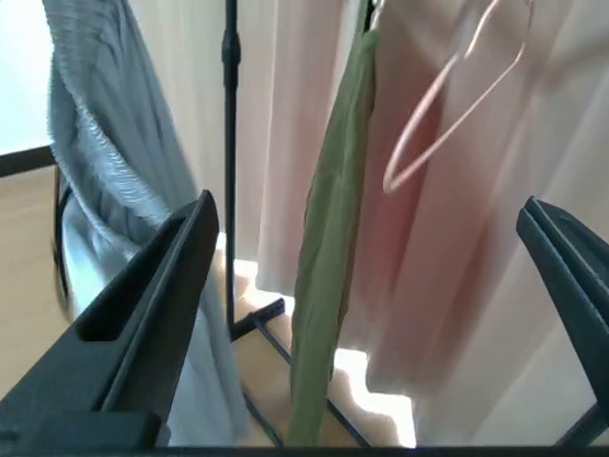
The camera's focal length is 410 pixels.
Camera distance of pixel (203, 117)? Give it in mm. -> ~1086 millimetres
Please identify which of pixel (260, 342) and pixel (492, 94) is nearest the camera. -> pixel (492, 94)
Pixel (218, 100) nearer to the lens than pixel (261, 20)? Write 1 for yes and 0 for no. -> 0
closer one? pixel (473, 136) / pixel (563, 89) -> pixel (563, 89)
